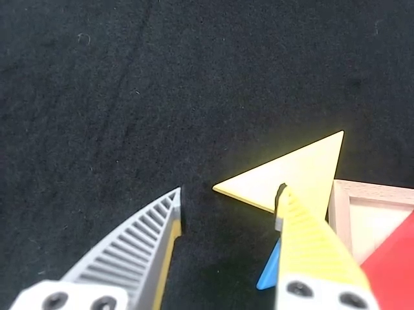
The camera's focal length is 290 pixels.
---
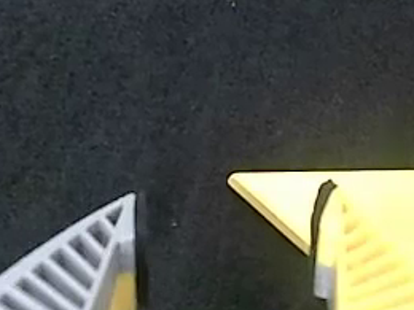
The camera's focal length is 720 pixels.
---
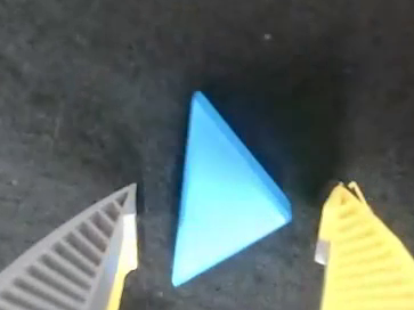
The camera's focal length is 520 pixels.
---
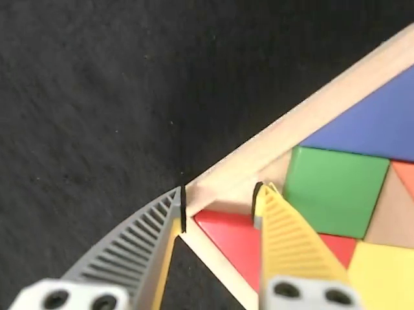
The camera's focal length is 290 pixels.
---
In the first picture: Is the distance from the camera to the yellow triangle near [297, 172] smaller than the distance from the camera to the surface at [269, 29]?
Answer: Yes
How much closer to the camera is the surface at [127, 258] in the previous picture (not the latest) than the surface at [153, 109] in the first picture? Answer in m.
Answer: 0.070
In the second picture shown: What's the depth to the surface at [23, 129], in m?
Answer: 0.173
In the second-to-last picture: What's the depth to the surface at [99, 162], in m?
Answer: 0.115
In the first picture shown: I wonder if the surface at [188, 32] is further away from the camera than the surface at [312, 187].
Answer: Yes
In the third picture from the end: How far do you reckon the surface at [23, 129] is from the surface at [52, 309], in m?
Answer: 0.075
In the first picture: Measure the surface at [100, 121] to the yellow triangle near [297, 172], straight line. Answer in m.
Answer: 0.121
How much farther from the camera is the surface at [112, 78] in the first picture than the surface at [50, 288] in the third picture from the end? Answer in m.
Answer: 0.074
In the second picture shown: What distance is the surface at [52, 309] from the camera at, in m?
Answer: 0.107
